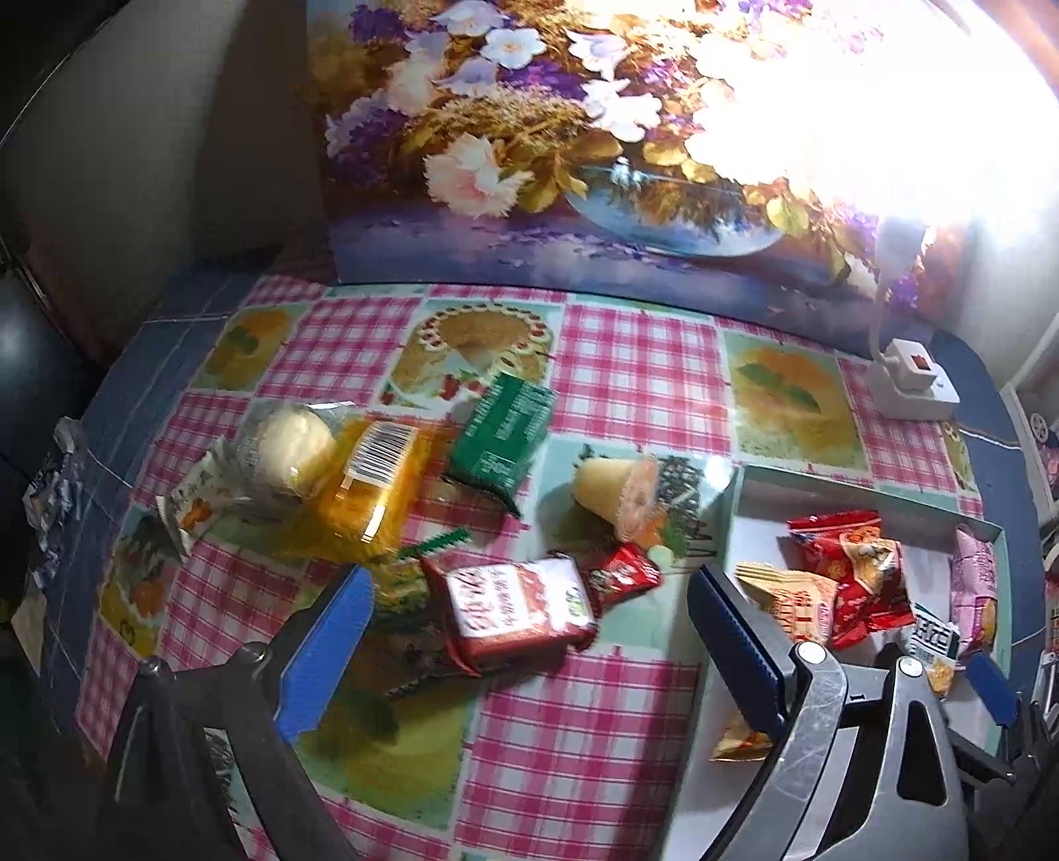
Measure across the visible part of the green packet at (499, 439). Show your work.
Physical size ≈ 4.2 cm
Endpoints: (467, 426), (533, 453)
Size in pixels = √((533 − 467)² + (453 − 426)²) = 71 px
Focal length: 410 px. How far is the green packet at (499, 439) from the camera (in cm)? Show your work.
Depth = focal length × physical size / size in pixels = 410 × 4.2 / 71 = 24.3 cm
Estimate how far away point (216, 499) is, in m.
0.224
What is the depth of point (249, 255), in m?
0.438
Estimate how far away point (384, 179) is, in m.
0.272
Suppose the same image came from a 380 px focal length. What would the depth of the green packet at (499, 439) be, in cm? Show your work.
Depth = focal length × physical size / size in pixels = 380 × 4.2 / 71 = 22.5 cm
